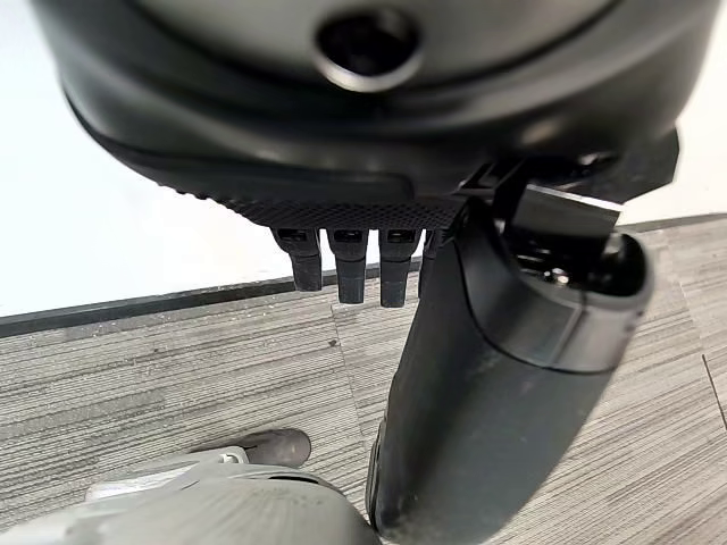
From the camera's viewpoint, the farther of the spot at pixel 492,273 and the spot at pixel 295,318 is the spot at pixel 295,318.
The estimated distance from the spot at pixel 492,273 to the spot at pixel 209,428 is 597 mm.
The depth of the spot at pixel 457,350 is 66 mm.
